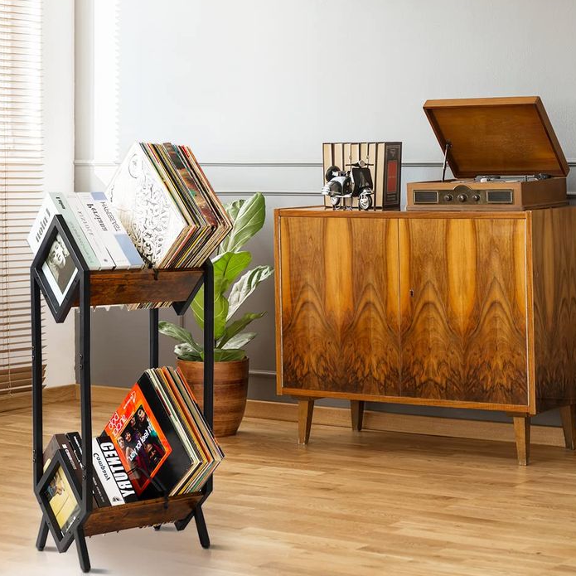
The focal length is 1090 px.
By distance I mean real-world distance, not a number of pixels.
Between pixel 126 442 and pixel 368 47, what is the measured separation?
2354 millimetres

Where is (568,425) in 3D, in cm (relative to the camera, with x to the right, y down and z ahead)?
(108, 53, 421)

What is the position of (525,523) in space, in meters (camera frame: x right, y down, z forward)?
(0.70, 0.70, 3.24)

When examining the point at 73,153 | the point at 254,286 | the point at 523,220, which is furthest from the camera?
the point at 73,153

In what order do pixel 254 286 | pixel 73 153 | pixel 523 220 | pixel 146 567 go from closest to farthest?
pixel 146 567, pixel 523 220, pixel 254 286, pixel 73 153

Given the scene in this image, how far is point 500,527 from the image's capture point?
3196 mm

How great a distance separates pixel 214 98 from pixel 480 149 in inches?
55.3

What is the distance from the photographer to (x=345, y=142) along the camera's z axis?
4507mm

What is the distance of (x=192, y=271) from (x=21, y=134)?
104 inches

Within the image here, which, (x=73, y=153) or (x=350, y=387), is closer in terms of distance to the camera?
(x=350, y=387)

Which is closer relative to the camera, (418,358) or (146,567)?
(146,567)

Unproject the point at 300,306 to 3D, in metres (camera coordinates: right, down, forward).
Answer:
(0.05, 0.07, 4.30)

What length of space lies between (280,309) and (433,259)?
665 millimetres

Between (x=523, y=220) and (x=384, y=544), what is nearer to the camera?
(x=384, y=544)

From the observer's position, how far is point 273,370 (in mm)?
4958

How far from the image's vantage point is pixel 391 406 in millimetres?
4673

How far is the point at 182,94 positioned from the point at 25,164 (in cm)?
86

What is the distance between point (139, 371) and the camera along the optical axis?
5.34 m

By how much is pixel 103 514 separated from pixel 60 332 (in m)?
2.81

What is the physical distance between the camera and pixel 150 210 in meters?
2.87

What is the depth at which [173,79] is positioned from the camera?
5.18 m

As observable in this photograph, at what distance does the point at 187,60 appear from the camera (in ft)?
16.8

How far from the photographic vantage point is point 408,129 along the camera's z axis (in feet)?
15.1
